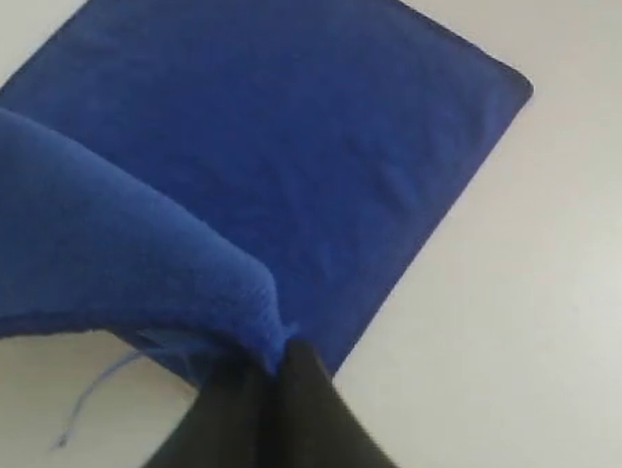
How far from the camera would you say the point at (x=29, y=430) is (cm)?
roughly 40.2 cm

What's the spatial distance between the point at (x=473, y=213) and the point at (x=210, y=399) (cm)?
roughly 39.7 cm

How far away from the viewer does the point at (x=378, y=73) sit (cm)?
roughly 47.9 cm

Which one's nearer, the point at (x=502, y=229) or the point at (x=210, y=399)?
the point at (x=210, y=399)

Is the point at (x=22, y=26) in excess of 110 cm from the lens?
no

